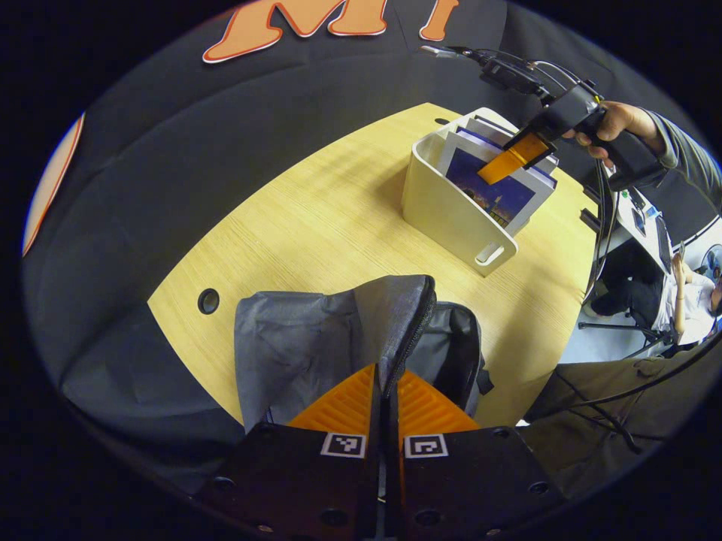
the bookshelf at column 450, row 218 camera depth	14.7 inches
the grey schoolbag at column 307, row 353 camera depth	13.8 inches
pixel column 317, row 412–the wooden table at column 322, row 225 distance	17.0 inches
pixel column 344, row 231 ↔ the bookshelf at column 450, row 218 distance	8.1 inches
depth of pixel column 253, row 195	20.1 inches
